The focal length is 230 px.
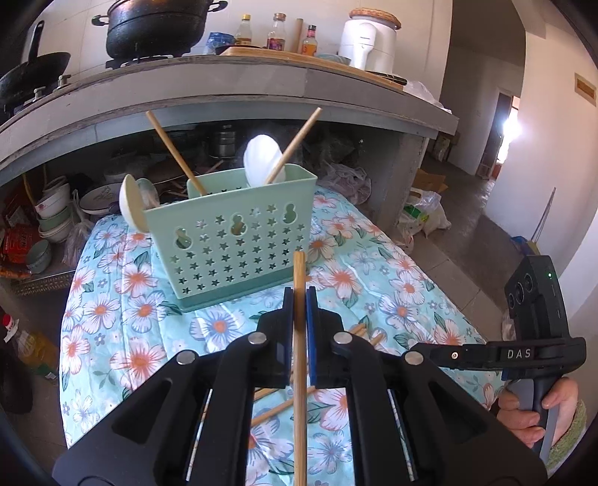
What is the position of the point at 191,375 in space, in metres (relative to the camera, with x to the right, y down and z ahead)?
(-0.035, 0.043, 0.057)

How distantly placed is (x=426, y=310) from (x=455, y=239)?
5.058 feet

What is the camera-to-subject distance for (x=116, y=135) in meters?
0.269

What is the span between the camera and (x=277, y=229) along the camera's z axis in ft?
0.838

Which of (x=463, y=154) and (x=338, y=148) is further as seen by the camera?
(x=463, y=154)

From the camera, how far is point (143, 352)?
0.608 ft

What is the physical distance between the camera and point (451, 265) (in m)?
1.204

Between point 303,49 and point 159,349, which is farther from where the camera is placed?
point 303,49

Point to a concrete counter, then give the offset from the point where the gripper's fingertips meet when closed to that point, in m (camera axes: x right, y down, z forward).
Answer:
(261, 82), offset (-0.062, -0.284, 0.173)

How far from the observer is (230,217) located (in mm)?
218

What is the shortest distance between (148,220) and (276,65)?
306 millimetres

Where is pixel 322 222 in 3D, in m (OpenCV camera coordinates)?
(0.040, -0.028, 0.418)

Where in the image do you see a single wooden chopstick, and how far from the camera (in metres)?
(299,359), 0.104 metres

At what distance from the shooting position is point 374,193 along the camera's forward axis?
0.755m

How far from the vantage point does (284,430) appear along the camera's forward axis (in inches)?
6.09

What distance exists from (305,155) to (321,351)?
2.658 feet

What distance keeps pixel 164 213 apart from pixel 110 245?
9.34 inches

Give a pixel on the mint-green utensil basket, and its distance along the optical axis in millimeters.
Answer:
(239,239), 237 millimeters

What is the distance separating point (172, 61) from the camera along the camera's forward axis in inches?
8.59

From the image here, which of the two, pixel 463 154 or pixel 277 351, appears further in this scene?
pixel 463 154
